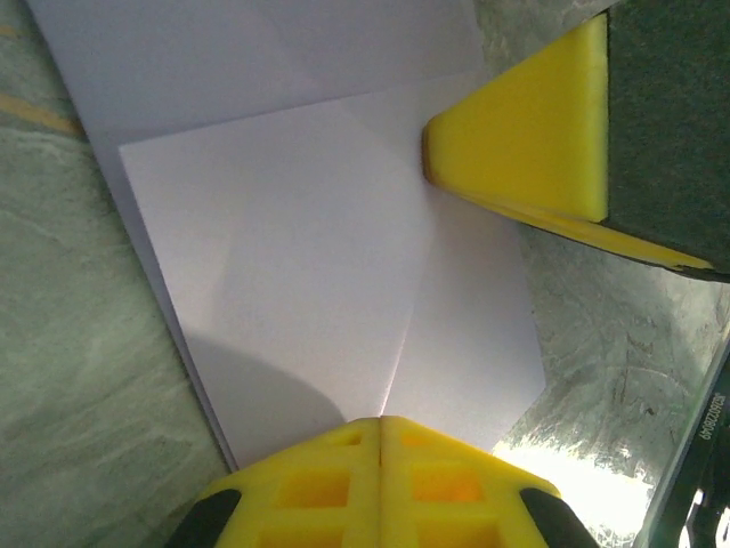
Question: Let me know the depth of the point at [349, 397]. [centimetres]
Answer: 9 cm

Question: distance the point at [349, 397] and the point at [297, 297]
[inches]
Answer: 1 in

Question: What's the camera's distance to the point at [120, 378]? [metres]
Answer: 0.06 m

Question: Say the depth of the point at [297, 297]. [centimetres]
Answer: 8 cm

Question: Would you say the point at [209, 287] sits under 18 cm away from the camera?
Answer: yes

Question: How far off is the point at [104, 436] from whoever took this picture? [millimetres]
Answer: 64 mm

